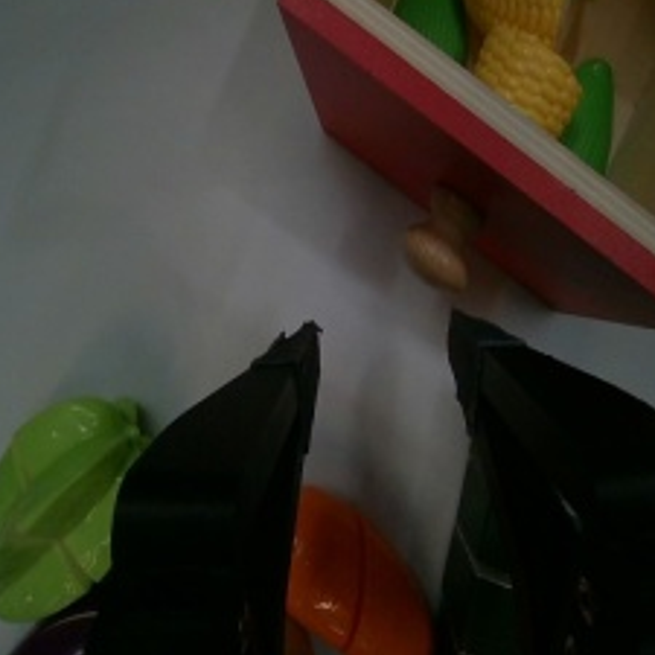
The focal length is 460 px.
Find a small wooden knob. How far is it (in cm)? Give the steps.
Pixel: (435, 248)
Opposite edges: (409, 232), (466, 243)
Apparent size = sqrt((466 - 409)^2 + (243 - 232)^2) = 58 px
Actual size: about 1.7 cm
Distance from the camera = focal length * actual size / apparent size = 460 * 1.7 / 58 = 13.5 cm
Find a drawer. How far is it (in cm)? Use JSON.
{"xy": [644, 243], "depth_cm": 9.8}
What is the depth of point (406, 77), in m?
0.100
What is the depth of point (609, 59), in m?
0.177
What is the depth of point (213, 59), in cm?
17.9
